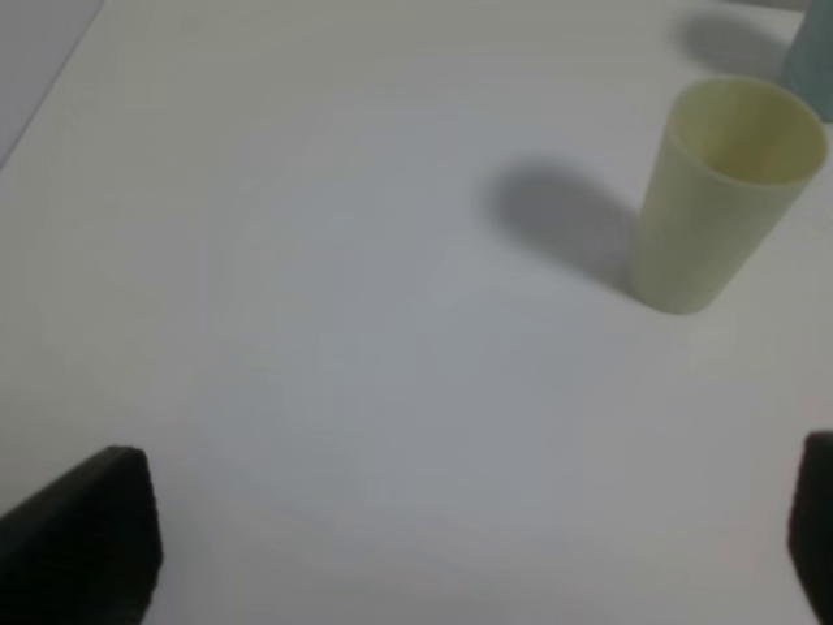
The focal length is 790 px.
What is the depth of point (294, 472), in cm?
32.3
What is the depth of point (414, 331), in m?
0.373
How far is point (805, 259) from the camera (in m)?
0.420
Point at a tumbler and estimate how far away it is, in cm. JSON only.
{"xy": [716, 210], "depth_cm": 31.6}
